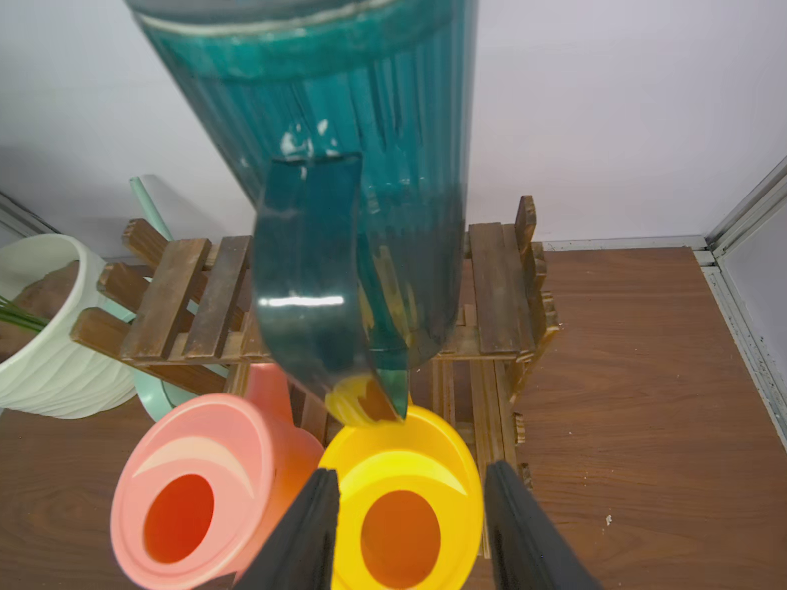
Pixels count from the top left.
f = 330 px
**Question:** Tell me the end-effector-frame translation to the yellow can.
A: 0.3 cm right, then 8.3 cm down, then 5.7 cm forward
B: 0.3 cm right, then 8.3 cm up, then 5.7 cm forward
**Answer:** A

